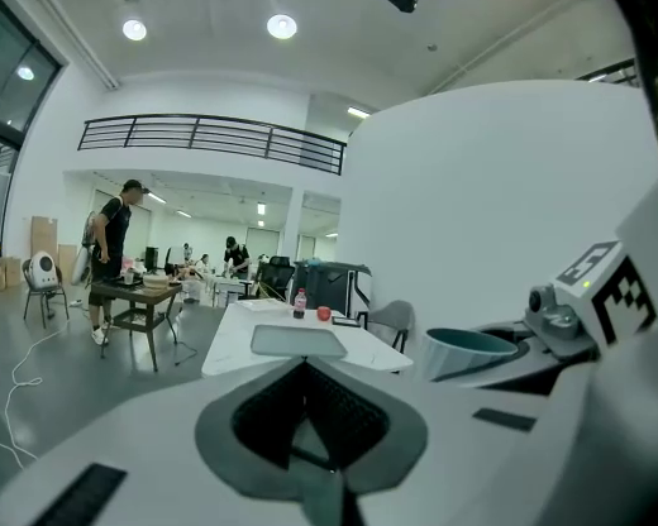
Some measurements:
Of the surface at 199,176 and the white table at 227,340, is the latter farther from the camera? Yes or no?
No
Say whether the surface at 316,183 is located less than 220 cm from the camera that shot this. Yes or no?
No
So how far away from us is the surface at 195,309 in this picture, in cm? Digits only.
273.3
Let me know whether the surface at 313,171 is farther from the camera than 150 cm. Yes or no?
Yes
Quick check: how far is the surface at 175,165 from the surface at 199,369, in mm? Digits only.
3437
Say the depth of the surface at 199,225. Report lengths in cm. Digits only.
554.2
